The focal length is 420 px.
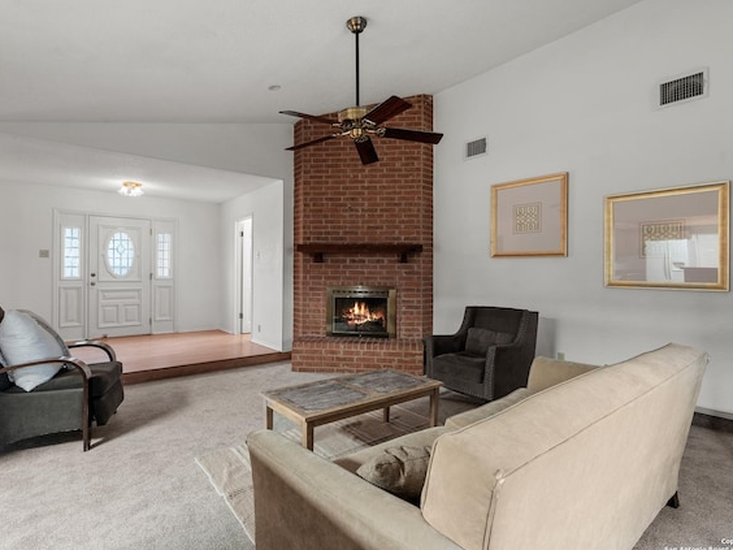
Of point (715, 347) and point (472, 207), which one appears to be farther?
point (472, 207)

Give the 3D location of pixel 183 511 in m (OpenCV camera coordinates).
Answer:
(-0.89, 1.15, 2.01)

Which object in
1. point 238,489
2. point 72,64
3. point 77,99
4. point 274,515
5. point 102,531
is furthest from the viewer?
point 77,99

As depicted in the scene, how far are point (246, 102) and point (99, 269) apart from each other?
13.5 ft

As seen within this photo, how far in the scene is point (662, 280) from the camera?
129 inches

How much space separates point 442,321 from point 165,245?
4.97m

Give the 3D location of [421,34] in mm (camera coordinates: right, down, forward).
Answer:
(446, -1953, 3420)

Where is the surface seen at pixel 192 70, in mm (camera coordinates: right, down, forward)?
(-1406, -1651, 3375)

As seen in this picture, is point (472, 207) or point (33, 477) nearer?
point (33, 477)

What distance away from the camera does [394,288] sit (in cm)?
497

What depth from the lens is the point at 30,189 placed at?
5.90 meters

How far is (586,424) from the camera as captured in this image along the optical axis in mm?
1055

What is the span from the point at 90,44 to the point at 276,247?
3073mm

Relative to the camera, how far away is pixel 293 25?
2.96 meters

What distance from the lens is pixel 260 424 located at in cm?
318

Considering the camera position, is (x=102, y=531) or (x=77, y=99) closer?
(x=102, y=531)

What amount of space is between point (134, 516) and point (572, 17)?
15.0 feet

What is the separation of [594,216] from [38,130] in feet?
17.0

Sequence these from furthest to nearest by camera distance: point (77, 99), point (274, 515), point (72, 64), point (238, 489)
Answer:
1. point (77, 99)
2. point (72, 64)
3. point (238, 489)
4. point (274, 515)

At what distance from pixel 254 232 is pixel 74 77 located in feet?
10.4

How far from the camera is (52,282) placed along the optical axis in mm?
6109

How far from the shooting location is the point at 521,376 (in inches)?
141

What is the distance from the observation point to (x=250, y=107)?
14.5 feet
